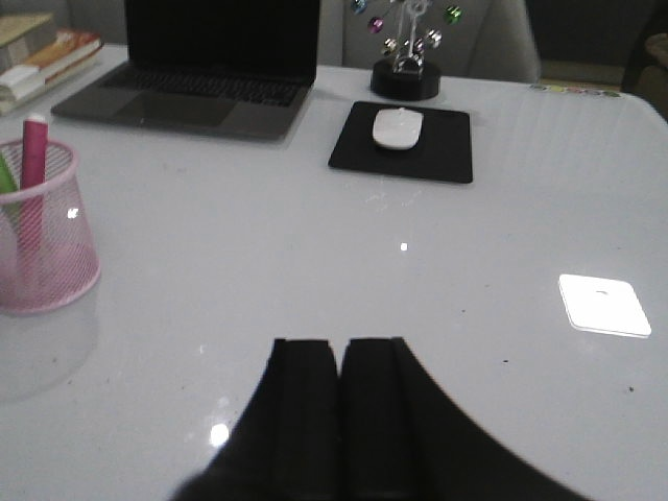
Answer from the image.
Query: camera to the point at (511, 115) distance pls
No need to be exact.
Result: about 73 cm
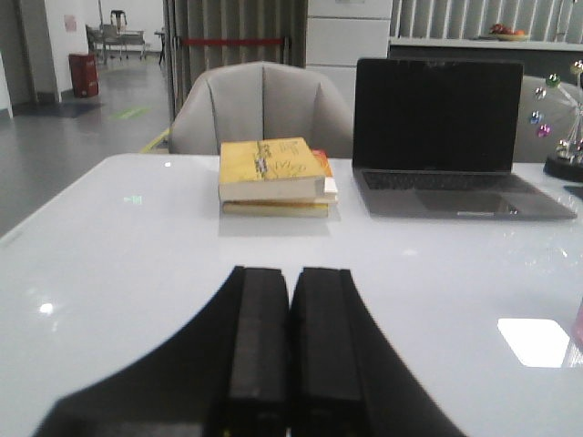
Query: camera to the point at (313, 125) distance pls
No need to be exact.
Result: about 118 cm
